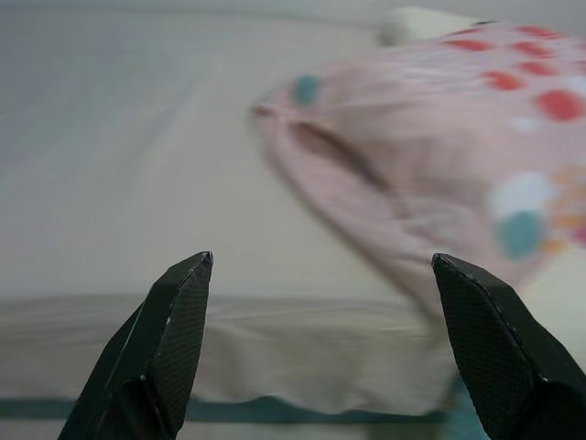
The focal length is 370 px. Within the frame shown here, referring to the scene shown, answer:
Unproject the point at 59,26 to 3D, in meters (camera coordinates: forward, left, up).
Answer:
(0.867, 0.581, 0.449)

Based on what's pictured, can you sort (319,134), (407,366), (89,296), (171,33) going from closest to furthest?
(89,296) → (407,366) → (319,134) → (171,33)

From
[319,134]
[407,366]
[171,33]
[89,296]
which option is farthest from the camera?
[171,33]

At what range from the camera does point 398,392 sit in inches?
18.45

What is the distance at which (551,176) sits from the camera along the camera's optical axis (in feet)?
1.217

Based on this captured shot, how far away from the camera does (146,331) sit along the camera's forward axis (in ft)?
0.236

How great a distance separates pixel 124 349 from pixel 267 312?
12.96 inches

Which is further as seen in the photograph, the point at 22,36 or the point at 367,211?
the point at 22,36

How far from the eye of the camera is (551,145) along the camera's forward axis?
388 mm

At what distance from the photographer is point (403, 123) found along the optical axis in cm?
42.1

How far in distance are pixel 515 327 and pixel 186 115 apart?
23.39 inches

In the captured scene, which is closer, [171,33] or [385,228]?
[385,228]

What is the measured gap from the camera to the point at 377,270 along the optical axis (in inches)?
16.10

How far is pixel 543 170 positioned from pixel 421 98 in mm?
148

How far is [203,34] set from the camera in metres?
0.835

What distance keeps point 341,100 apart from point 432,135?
0.437ft

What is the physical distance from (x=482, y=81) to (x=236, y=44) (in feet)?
1.828

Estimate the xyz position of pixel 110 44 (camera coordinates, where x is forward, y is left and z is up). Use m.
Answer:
(0.814, 0.428, 0.380)

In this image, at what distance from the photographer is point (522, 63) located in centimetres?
48.5

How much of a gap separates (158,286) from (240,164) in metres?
0.436

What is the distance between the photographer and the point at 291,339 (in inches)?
15.73

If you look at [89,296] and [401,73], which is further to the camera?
[401,73]

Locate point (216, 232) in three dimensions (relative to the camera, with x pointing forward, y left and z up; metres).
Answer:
(0.433, 0.099, -0.022)
